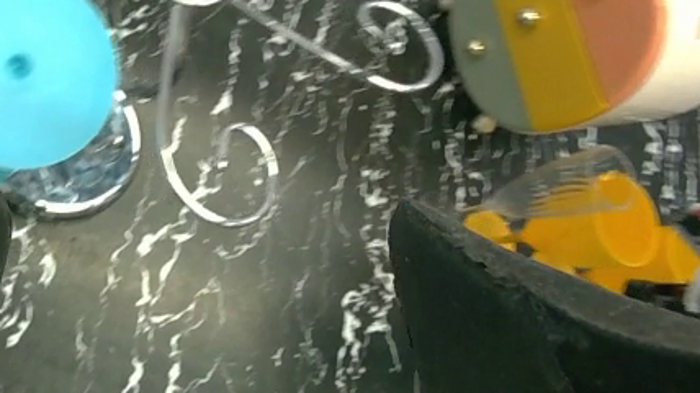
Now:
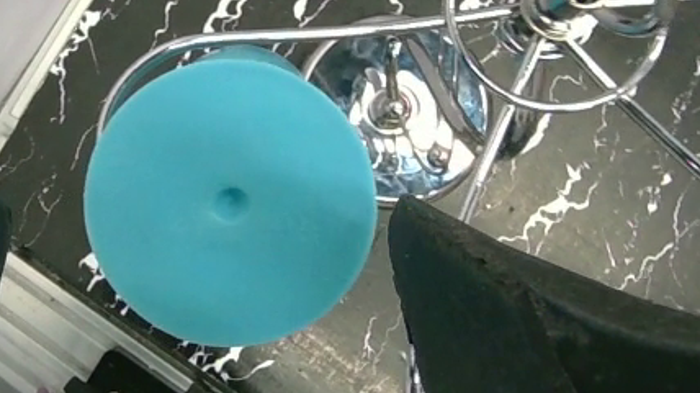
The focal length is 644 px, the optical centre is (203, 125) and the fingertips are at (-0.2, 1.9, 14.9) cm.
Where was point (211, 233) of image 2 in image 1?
[8, 89]
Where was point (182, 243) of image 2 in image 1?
out of view
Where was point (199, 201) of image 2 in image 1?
out of view
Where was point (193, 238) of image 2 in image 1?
out of view
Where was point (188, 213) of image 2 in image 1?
out of view
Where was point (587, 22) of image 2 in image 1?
out of view
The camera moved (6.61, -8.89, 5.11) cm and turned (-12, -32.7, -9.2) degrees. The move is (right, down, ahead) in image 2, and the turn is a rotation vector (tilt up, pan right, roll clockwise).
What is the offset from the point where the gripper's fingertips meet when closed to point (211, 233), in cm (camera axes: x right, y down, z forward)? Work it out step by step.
Match in image 1: (8, 89)
Lens distortion: small
With the camera's turn undone = (8, 89) rotated by (12, 32.7, 9.2) degrees = (406, -54)
Parallax in y = -54 - 233 = -287 px
Pixels from centre = -54 - 125 = -179 px
Depth = (focal length · move down - pixels from centre · move ahead) / parallax = (644 · (-8.89) - (-179) · 5.11) / (-287) = (-5725.16 - (-914.69)) / (-287) = -4810.47 / (-287) = 16.8 cm
Right of the camera = (x - centre x) · depth / focal length = (211 - 203) · 16.8 / 644 = 0.2 cm
Down from the camera = (y - centre y) · depth / focal length = (233 - 125) · 16.8 / 644 = 2.8 cm
From the fingertips = (right, down, depth) - fingertips = (0.2, 2.8, 16.8) - (-0.2, 1.9, 14.9) = (0.4, 0.9, 1.9) cm
Between the fingers? no
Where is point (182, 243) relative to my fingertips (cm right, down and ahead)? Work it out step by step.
Match in image 1: out of view, so can't triangulate
Depth ≈ 16.7 cm
Right of the camera = (x - centre x) · depth / focal length = (182 - 203) · 16.7 / 644 = -0.5 cm
Down from the camera = (y - centre y) · depth / focal length = (243 - 125) · 16.7 / 644 = 3.1 cm
From the fingertips = (right, down, depth) - fingertips = (-0.5, 3.1, 16.7) - (-0.2, 1.9, 14.9) = (-0.3, 1.2, 1.8) cm
Between the fingers? no
